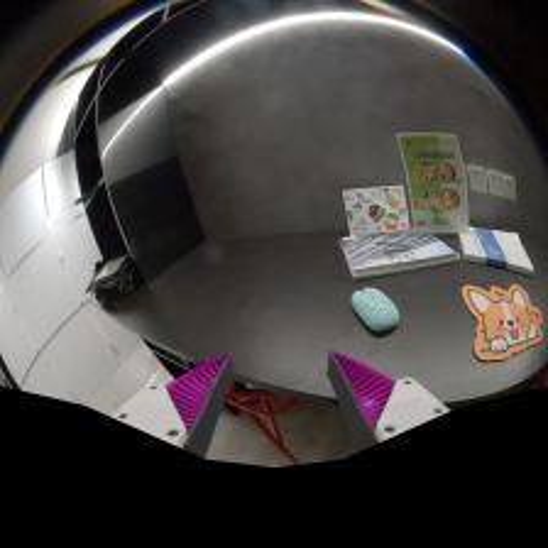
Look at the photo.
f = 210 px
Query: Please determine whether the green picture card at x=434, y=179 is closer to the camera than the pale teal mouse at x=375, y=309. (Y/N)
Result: N
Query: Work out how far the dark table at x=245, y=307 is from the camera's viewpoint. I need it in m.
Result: 0.461 meters from the camera.
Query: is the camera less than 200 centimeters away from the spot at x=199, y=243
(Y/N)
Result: Y
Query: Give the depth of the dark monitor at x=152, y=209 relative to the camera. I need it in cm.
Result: It's 75.9 centimeters away.
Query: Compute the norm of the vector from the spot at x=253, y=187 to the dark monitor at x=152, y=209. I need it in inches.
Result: They're about 16.9 inches apart.
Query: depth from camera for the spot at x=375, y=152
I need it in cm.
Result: Roughly 54.4 centimeters from the viewpoint.
